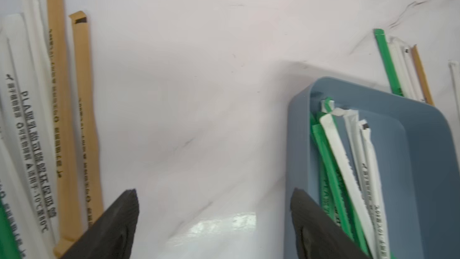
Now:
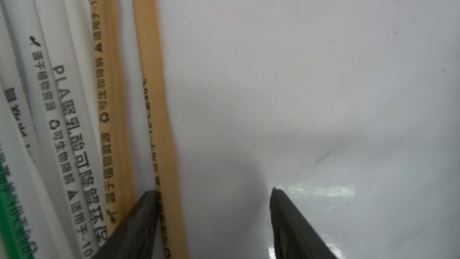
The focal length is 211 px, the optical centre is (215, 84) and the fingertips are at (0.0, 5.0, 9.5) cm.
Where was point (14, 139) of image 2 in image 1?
out of view
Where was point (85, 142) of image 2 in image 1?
[39, 135]
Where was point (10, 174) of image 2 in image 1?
out of view
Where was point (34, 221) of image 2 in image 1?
[4, 180]
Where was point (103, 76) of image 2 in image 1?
[55, 96]
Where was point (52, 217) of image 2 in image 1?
[16, 178]
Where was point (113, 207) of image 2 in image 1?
[60, 168]
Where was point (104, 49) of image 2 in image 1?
[57, 81]
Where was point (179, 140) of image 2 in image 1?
[100, 132]
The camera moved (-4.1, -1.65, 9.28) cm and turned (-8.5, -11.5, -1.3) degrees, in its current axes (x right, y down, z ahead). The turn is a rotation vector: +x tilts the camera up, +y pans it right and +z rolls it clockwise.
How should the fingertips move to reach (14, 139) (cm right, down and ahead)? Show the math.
Same point in image 1: out of view, so can't triangulate
Depth ≈ 8.7 cm
Right of the camera ≈ -8.3 cm
Down from the camera ≈ 2.1 cm
From the fingertips = (right, down, depth) − fingertips = (-8.3, 2.1, 8.7) − (0.0, 5.0, 9.5) = (-8.3, -2.9, -0.8) cm
Is that point where the fingertips would close? no
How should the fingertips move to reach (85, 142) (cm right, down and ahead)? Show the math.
Same point in image 1: (39, 135)
Lens distortion: small
With the camera's turn undone = (39, 135) rotated by (8.5, 11.5, 1.3) degrees = (103, 95)
Shift in y = 95 − 142 = -47 px
Pixels from centre = 95 − 84 = 11 px
Depth = (focal length × move down − pixels from centre × move ahead) / shift = (211 × (-1.65) − 11 × 9.28) / (-47) = (-348.15 − 102.08) / (-47) = -450.23 / (-47) = 9.6 cm
Right of the camera = (x − centre x) × depth / focal length = (85 − 215) × 9.6 / 211 = -5.9 cm
Down from the camera = (y − centre y) × depth / focal length = (142 − 84) × 9.6 / 211 = 2.6 cm
From the fingertips = (right, down, depth) − fingertips = (-5.9, 2.6, 9.6) − (0.0, 5.0, 9.5) = (-5.9, -2.4, 0.1) cm
Is that point where the fingertips would close? no
